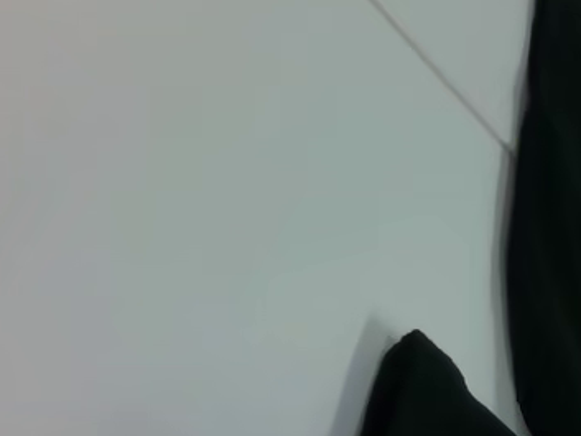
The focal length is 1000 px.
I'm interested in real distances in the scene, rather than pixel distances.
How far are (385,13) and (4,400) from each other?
0.235m

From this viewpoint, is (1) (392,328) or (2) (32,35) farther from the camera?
(1) (392,328)

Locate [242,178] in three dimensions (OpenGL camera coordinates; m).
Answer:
(-0.012, 0.010, -0.259)

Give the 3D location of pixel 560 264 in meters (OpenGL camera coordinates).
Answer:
(0.097, -0.017, -0.359)

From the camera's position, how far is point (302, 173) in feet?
0.917

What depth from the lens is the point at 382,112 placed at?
0.331m

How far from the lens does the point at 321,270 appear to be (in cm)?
26.4

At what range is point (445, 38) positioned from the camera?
0.394 metres

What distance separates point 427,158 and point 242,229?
10.8 centimetres

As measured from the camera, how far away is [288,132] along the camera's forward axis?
28.5cm

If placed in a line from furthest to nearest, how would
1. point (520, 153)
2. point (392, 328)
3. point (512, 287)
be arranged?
point (520, 153) → point (512, 287) → point (392, 328)

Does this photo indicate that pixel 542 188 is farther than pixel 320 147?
Yes

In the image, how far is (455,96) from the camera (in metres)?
0.377

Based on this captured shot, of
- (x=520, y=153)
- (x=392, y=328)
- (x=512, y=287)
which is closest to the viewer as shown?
(x=392, y=328)

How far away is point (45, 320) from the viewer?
0.191 m

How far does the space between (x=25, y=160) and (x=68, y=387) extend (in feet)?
0.165

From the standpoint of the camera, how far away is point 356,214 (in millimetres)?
289

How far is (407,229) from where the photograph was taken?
30.6 centimetres

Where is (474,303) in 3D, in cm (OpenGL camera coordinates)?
(5.8, -2.7, -31.3)

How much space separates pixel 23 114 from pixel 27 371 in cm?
6.0

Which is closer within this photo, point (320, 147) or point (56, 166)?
point (56, 166)

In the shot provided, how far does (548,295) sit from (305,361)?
130 mm

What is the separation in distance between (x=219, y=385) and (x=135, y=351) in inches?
0.88
